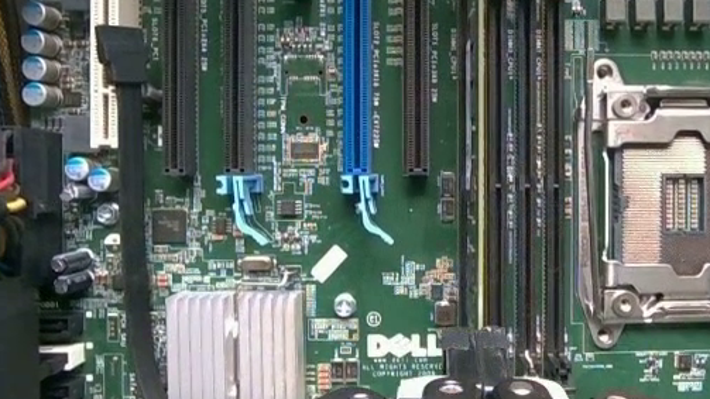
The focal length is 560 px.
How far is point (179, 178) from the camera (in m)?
0.195
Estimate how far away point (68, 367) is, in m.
0.187
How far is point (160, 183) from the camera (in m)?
0.194
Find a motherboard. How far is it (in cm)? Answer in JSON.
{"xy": [466, 72], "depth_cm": 19.5}
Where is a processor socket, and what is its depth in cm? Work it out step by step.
Position in the image: (682, 189)
Endpoints: (681, 88), (685, 322)
Span in the image = sqrt((685 - 681)^2 + (322 - 88)^2) = 234 px
Actual span: about 8.3 cm
Depth = focal length * actual span / span in the image = 560 * 8.3 / 234 = 19.9 cm
